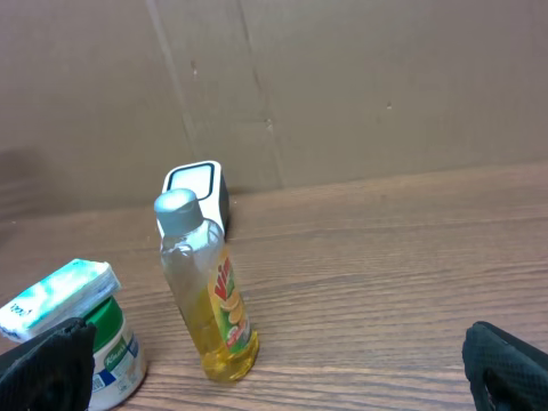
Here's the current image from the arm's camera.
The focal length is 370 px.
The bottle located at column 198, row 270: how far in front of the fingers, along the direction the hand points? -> 5.9in ahead.
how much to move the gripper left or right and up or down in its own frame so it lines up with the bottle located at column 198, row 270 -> The in-plane displacement from the gripper axis to the bottle located at column 198, row 270 amounts to 2.6in to the left and 3.2in down.
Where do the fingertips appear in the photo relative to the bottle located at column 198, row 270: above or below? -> The fingertips appear below the bottle located at column 198, row 270 in the photo.
